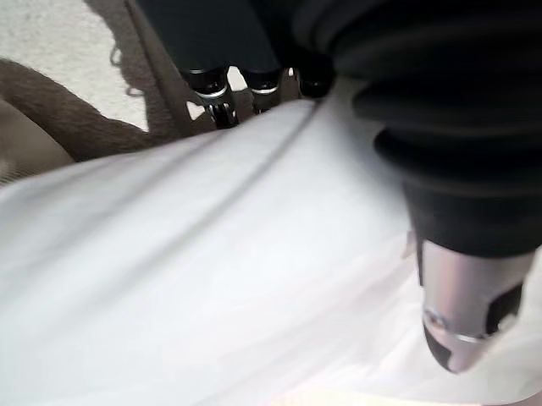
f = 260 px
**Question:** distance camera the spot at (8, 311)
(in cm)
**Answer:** Somewhere near 12.8 cm.

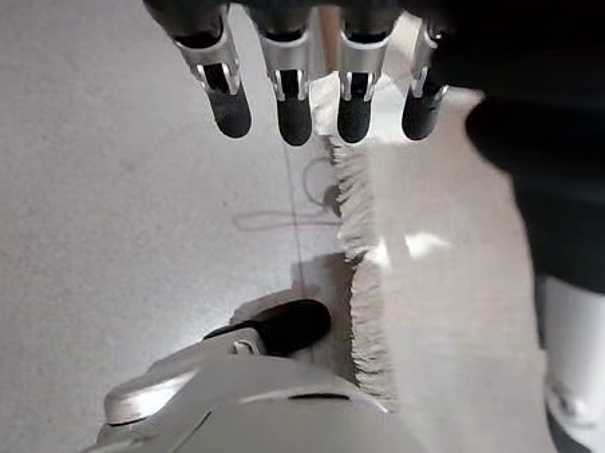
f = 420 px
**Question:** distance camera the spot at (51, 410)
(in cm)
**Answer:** Somewhere near 57.1 cm.

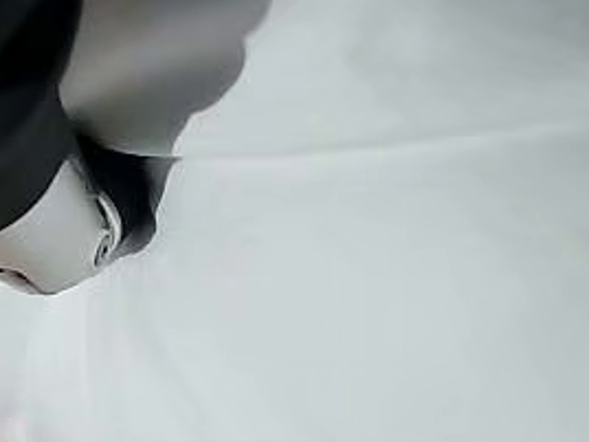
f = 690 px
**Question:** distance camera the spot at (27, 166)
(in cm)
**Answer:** Somewhere near 8.9 cm.

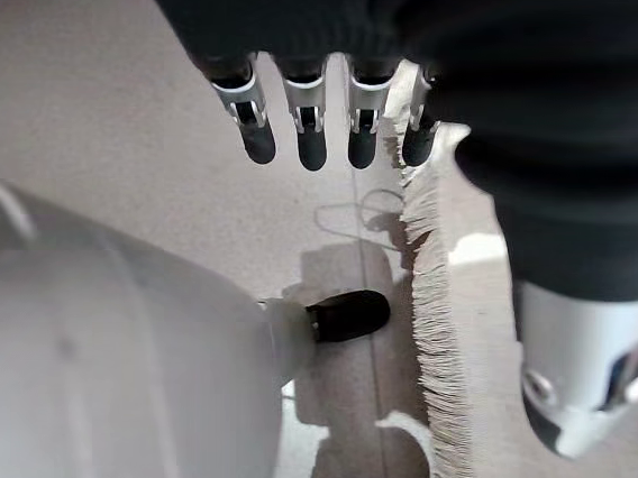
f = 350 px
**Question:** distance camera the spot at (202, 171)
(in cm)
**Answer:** Somewhere near 61.7 cm.

